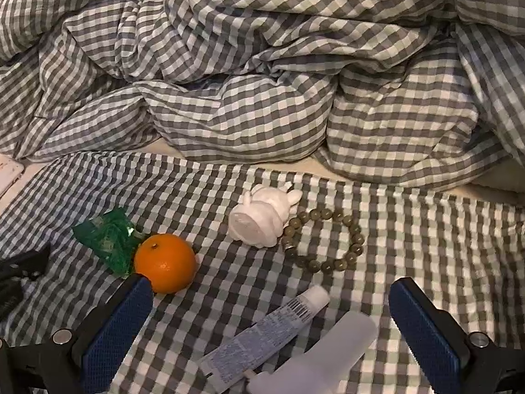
Operator: Setting something down next to the crumpled green wrapper but not between the crumpled green wrapper and the frosted plastic bottle at (x=314, y=374), which side of the crumpled green wrapper should it go, left or right?
Robot: left
Operator: After a left-right flip of the image, is the orange at (x=165, y=263) to the left or right of the frosted plastic bottle at (x=314, y=374)?
Robot: right
Operator: Cutting the print down the middle and keeping only the right piece, would you still have most of the crumpled green wrapper?
Robot: no
Operator: If a cursor that belongs on the orange at (x=165, y=263) sat on the barcode instead, which way would it be off, left or right?
Robot: right
